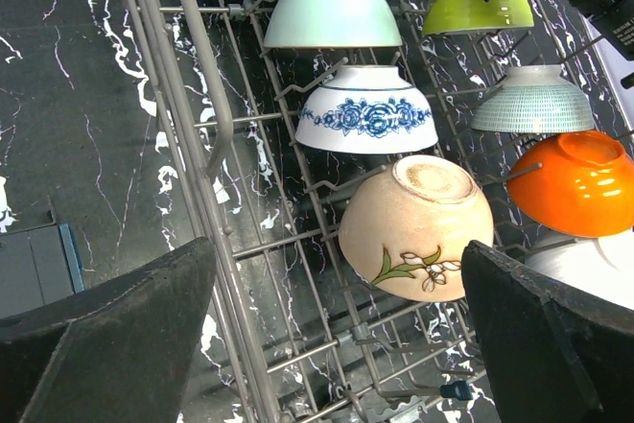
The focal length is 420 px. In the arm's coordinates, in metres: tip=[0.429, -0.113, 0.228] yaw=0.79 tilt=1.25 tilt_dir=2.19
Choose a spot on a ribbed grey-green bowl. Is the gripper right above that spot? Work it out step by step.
Ribbed grey-green bowl: at (532, 102)
Spot straight below the gripper: (217, 294)
Gap right in the picture: about 0.227 m
Gap up in the picture: about 0.164 m
Picture right, in the arm's axes = (cos(yaw), sin(yaw)) = (cos(0.79), sin(0.79)) = (0.704, 0.710)
Picture up, in the arm's axes = (-sin(yaw), cos(yaw)) = (-0.710, 0.704)
Move = gap right * picture right + gap up * picture up = 0.227 * (0.704, 0.710) + 0.164 * (-0.710, 0.704) = (0.043, 0.277) m
Goal = tip + move = (0.429, -0.113) + (0.043, 0.277) = (0.472, 0.164) m
Distance to move = sqrt(0.043^2 + 0.277^2) = 0.280 m
Lined up (within 0.02 m)? 0.280 >= 0.02, so no
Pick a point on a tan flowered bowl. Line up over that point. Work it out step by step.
Tan flowered bowl: at (414, 226)
Spot straight below the gripper: (217, 294)
Gap right in the picture: about 0.094 m
Gap up in the picture: about 0.036 m
Picture right, in the arm's axes = (cos(yaw), sin(yaw)) = (cos(0.79), sin(0.79)) = (0.704, 0.710)
Picture up, in the arm's axes = (-sin(yaw), cos(yaw)) = (-0.710, 0.704)
Move = gap right * picture right + gap up * picture up = 0.094 * (0.704, 0.710) + 0.036 * (-0.710, 0.704) = (0.041, 0.092) m
Goal = tip + move = (0.429, -0.113) + (0.041, 0.092) = (0.470, -0.021) m
Distance to move = sqrt(0.041^2 + 0.092^2) = 0.101 m
Lined up before the move (within 0.02 m)? 0.101 >= 0.02, so no
